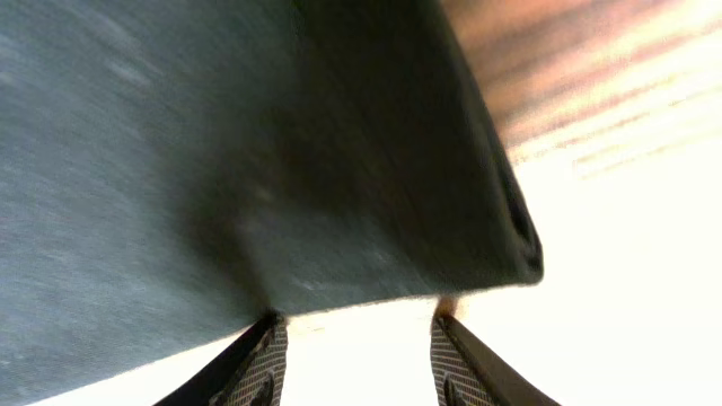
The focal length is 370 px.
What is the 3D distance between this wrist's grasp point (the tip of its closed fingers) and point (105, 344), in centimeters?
8.0

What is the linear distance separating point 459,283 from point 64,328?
111 millimetres

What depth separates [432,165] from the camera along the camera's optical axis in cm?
6.2

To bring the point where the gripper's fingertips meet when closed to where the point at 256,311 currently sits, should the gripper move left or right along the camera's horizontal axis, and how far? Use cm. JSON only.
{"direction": "left", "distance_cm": 2.5}

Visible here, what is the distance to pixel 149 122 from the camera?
0.06 metres

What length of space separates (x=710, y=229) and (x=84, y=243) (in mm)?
129

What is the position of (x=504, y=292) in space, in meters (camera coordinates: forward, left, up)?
(0.084, -0.034, -0.021)

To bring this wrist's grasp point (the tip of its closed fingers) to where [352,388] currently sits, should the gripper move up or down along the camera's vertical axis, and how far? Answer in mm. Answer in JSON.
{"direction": "down", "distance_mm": 26}

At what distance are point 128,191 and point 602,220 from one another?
0.09 meters

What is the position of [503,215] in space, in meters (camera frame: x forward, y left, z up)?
(0.068, -0.027, -0.003)

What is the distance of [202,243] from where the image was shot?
76 millimetres

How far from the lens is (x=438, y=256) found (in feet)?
0.25

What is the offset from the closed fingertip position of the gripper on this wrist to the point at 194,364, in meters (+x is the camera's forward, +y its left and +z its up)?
(0.020, 0.051, -0.017)

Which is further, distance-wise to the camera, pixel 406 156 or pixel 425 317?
pixel 425 317

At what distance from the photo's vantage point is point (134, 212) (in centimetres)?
7.3

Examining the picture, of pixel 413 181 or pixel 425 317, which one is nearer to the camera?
pixel 413 181

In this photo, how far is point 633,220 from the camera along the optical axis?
0.225 feet

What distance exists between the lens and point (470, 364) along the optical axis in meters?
0.07

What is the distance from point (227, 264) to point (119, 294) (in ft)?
0.12

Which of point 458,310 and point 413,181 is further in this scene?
point 458,310

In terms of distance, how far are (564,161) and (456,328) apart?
0.141 ft

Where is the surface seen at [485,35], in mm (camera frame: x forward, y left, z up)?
(49, -17, 22)

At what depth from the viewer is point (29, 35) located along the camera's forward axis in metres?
0.05

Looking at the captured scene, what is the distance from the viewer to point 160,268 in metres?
0.08
